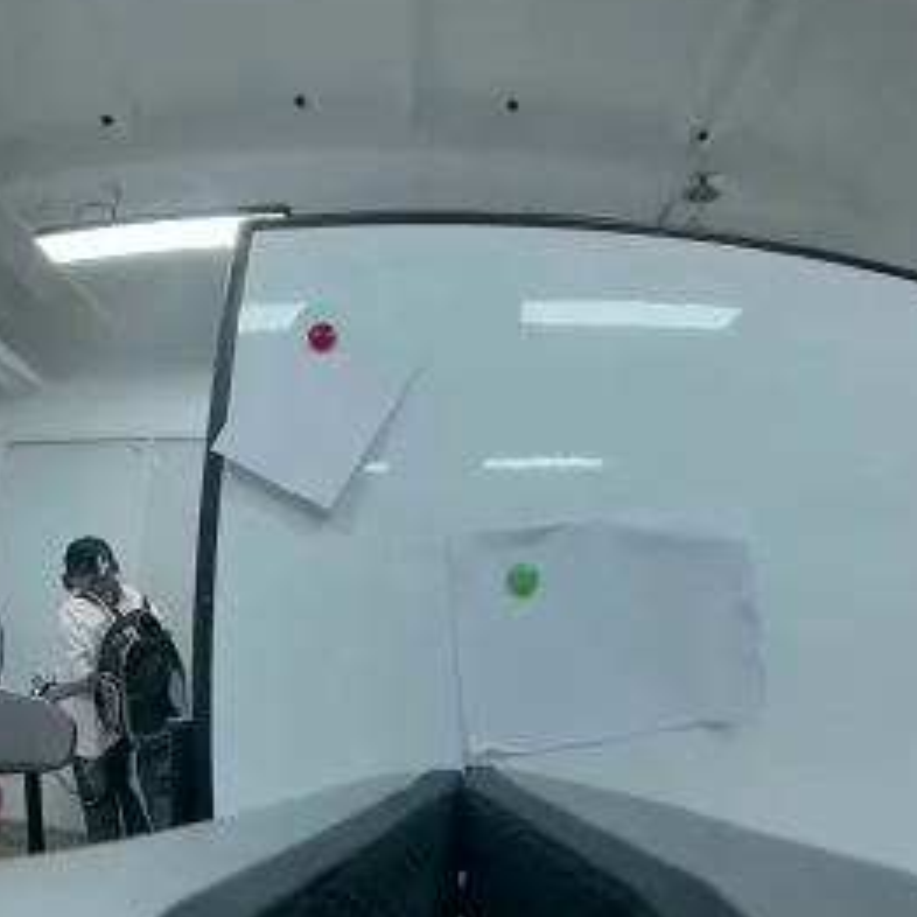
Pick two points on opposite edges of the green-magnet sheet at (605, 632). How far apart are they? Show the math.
Actual span ≈ 20.7 cm
Endpoints: (595, 524), (617, 743)
Apparent span = √((617 - 595)² + (743 - 524)²) = 220 px
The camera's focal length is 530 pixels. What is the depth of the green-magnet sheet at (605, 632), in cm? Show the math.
Depth = focal length · actual span / apparent span = 530 · 20.7 / 220 = 49.9 cm
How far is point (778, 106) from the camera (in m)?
2.178
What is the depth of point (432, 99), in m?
2.250
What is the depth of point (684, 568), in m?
0.495
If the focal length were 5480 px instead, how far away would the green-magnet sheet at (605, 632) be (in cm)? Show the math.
Depth = focal length · actual span / apparent span = 5480 · 20.7 / 220 = 515.6 cm
